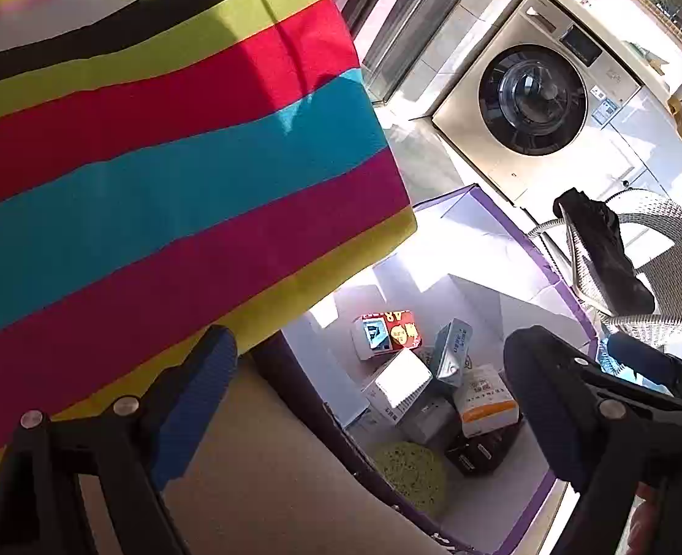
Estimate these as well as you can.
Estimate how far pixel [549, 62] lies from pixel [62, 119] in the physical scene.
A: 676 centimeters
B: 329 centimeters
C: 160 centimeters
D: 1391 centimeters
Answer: C: 160 centimeters
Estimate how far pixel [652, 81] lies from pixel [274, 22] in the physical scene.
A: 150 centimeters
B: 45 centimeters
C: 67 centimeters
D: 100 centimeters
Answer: A: 150 centimeters
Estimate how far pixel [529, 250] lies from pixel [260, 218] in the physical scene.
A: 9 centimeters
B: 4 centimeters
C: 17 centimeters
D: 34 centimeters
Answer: D: 34 centimeters
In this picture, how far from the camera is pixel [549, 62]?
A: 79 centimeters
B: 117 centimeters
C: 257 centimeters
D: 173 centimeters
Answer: B: 117 centimeters
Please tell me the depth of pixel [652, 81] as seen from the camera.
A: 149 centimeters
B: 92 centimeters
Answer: B: 92 centimeters
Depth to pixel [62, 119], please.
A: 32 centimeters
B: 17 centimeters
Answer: B: 17 centimeters
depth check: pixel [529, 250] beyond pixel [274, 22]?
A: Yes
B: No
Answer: A: Yes
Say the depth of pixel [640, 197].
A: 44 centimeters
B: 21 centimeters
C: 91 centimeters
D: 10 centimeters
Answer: C: 91 centimeters
